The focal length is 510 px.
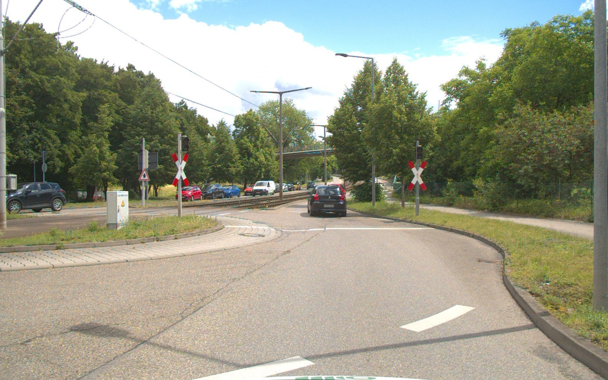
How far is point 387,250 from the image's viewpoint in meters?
12.1

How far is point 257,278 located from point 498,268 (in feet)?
15.7

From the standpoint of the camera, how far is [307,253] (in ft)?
37.1

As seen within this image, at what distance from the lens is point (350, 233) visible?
16305 millimetres

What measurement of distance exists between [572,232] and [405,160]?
40.1ft

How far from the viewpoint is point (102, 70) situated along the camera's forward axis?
51567 mm

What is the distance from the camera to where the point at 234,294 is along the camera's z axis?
718cm

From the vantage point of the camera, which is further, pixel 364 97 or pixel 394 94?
pixel 364 97

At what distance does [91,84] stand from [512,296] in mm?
50556

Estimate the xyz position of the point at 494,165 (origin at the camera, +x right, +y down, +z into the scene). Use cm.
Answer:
(1028, -111, 2833)

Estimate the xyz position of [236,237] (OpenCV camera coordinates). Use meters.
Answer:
(-2.04, 1.33, 14.29)

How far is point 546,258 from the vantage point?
970 cm

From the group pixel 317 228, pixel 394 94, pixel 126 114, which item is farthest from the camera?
pixel 126 114

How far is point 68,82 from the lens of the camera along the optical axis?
140ft

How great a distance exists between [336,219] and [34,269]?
47.9 feet

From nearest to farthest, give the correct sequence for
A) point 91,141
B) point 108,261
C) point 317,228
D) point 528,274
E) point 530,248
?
point 528,274 < point 108,261 < point 530,248 < point 317,228 < point 91,141

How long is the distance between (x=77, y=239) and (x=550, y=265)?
10.6m

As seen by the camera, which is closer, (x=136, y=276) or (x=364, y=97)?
(x=136, y=276)

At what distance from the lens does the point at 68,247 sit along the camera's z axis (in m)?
10.8

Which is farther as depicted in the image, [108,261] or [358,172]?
[358,172]

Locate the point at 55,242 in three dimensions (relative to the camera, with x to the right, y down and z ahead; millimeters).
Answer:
(-6159, 1284, 12423)

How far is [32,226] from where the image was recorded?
17.4 m

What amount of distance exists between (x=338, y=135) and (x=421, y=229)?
1775cm
